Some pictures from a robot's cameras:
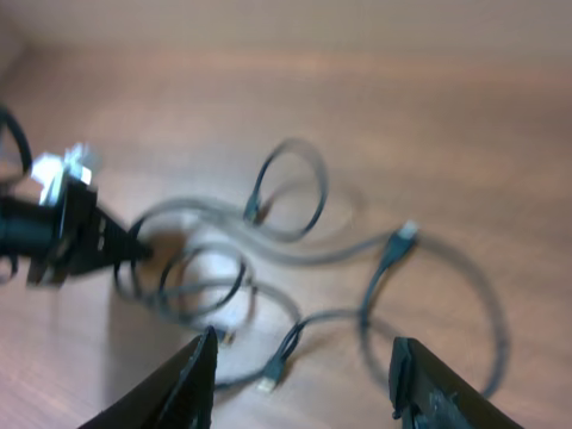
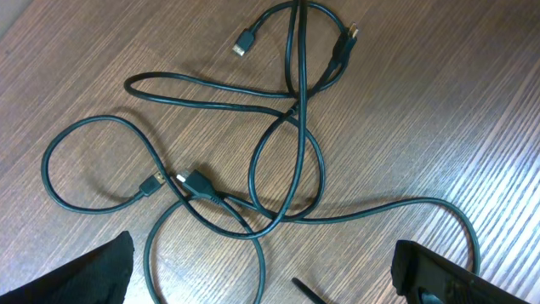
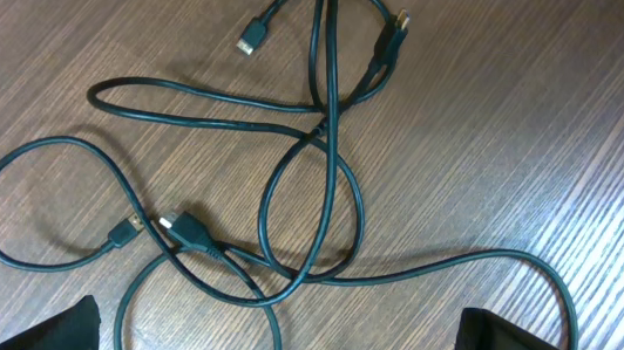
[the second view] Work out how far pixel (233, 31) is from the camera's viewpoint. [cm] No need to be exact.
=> 31 centimetres
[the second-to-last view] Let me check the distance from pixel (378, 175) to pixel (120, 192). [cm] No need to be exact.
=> 27 centimetres
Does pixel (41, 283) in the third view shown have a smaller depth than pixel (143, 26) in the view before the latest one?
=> yes
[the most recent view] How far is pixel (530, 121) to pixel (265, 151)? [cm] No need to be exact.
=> 20 centimetres
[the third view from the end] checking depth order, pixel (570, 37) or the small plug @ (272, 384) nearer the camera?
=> the small plug @ (272, 384)
